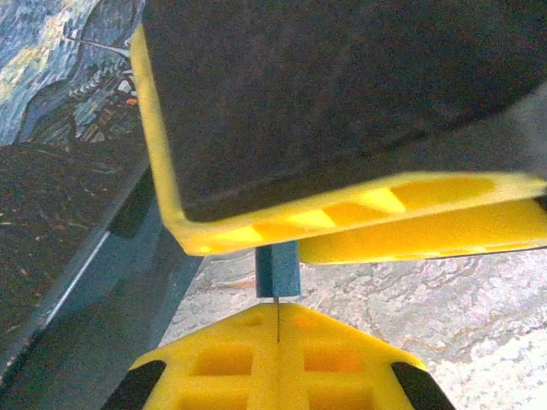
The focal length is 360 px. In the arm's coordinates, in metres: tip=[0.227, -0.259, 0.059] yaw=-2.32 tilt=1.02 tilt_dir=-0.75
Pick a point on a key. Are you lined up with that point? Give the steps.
Key: at (277, 311)
Spot straight below the gripper: (278, 325)
Offset right in the picture ≈ -0.001 m
Offset up in the picture ≈ 0.001 m
Picture right, in the arm's axes = (cos(yaw), sin(yaw)) = (cos(-2.32), sin(-2.32)) = (-0.681, -0.732)
Picture up, in the arm's axes = (-sin(yaw), cos(yaw)) = (0.732, -0.681)
Move = offset right × picture right + offset up × picture up = -0.001 × (-0.681, -0.732) + 0.001 × (0.732, -0.681) = (0.001, 0.000) m
New position = tip + move = (0.227, -0.259) + (0.001, 0.000) = (0.228, -0.259) m
Length of the move = √(0.001² + 0.000²) = 0.001 m
Lined up (within 0.02 m)? 0.001 < 0.02, so yes
